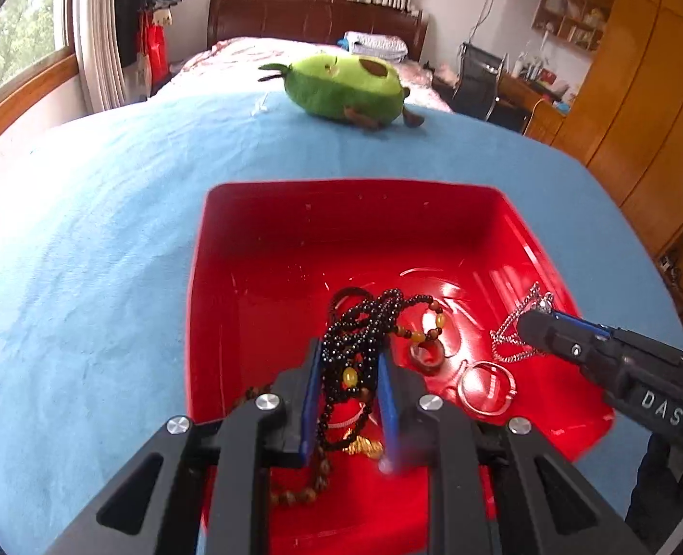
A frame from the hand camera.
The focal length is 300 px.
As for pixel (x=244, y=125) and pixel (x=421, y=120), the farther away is pixel (x=421, y=120).
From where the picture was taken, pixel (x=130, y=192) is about ten inches away.
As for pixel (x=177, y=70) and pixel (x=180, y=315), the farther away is pixel (x=177, y=70).
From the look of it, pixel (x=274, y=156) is thirteen inches from the camera.
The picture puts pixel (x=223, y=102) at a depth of sixteen inches.
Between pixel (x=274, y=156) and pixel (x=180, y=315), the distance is nine inches.
